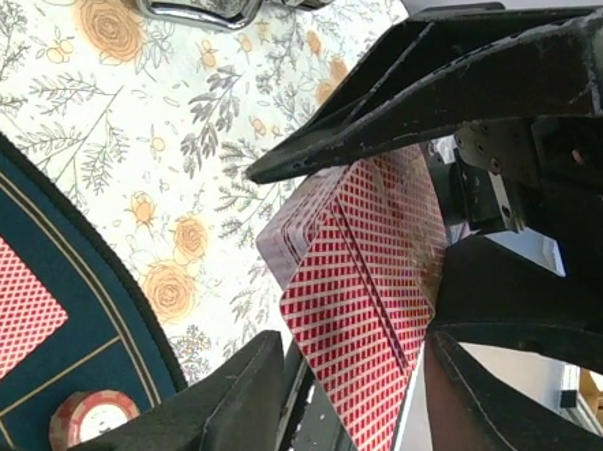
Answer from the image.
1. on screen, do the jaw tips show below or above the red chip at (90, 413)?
above
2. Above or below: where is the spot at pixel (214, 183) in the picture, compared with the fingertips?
above
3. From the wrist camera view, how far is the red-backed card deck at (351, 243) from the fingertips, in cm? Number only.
3.0
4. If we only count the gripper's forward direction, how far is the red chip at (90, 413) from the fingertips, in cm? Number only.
5.0
